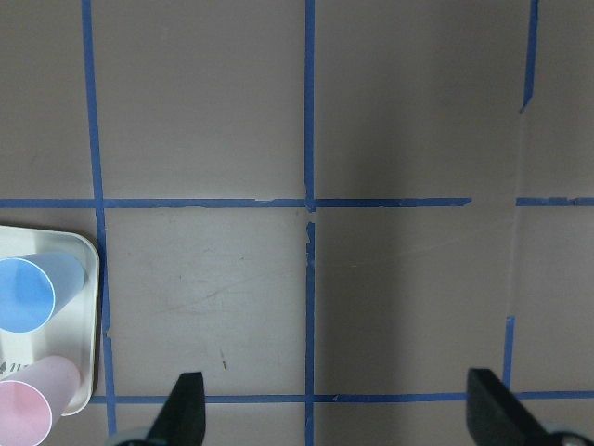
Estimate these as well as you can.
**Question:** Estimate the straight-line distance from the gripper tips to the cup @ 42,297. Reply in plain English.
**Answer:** My estimate: 43.9 centimetres.

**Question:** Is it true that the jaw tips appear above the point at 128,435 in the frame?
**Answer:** Yes.

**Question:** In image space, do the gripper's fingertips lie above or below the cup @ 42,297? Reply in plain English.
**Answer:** The gripper's fingertips appear below the cup @ 42,297 in the 2D image.

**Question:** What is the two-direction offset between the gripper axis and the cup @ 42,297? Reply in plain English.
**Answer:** Go 30.1 centimetres to the left and 5.8 centimetres down.

